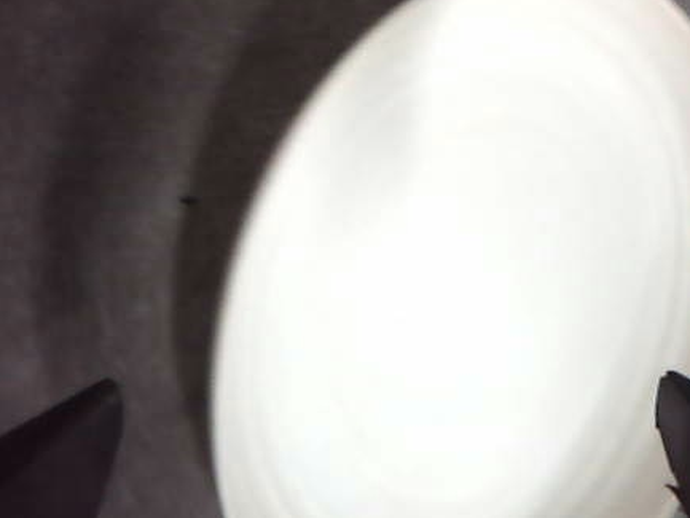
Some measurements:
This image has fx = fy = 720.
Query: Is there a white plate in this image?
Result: yes
